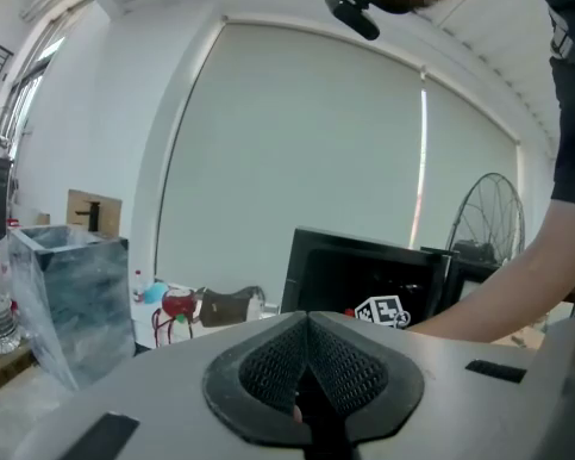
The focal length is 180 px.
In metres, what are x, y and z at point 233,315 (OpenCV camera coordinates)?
(-0.330, 0.519, 1.027)

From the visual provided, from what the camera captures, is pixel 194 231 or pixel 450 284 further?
pixel 194 231

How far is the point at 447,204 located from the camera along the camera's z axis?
1.128 m

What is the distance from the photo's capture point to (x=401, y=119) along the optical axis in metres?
1.061

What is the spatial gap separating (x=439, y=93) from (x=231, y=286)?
2.369 metres

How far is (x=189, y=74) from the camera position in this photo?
0.929 meters

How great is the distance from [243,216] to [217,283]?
0.469m

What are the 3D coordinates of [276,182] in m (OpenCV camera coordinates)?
(-0.067, -0.288, 1.076)

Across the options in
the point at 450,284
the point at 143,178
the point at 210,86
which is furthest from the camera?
the point at 210,86

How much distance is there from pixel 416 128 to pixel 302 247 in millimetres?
1445

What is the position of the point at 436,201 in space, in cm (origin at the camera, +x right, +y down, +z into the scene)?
(115.5, -21.1, 112.3)

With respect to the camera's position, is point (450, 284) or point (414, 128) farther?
point (414, 128)

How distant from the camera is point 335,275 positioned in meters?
0.398

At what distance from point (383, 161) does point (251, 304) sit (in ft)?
4.241

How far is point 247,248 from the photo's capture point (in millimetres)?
1105

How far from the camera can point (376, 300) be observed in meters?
0.314

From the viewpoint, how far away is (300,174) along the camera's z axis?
1076 mm

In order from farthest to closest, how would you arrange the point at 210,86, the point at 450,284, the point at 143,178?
1. the point at 210,86
2. the point at 143,178
3. the point at 450,284

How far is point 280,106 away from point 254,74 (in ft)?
1.101

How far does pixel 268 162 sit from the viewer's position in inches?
41.86

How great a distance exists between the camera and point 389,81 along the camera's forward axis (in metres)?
1.030

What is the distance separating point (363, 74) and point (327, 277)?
1.515 m
